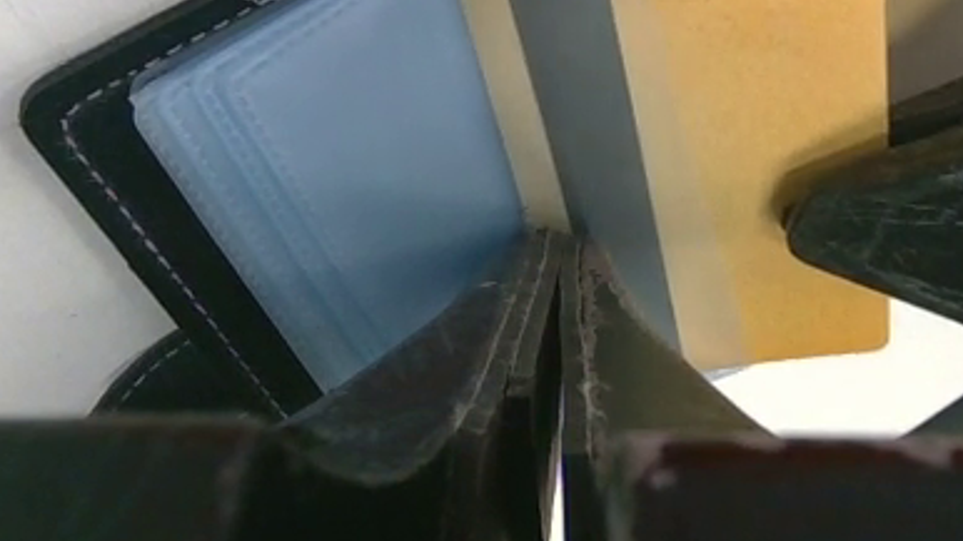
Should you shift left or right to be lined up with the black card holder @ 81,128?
Left, that's it.
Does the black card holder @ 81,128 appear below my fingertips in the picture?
No.
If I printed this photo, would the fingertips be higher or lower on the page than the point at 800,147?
In the photo, the fingertips appear lower than the point at 800,147.
